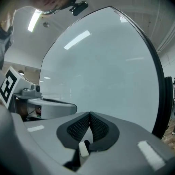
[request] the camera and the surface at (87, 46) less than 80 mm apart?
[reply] nope
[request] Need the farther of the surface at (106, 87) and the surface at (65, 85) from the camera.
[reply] The surface at (65, 85) is further away.
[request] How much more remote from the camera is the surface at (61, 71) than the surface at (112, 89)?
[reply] 126 mm behind.
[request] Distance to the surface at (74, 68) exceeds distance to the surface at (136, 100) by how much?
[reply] Around 113 mm deeper.
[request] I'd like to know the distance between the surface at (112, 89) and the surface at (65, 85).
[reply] It comes to 211 mm.
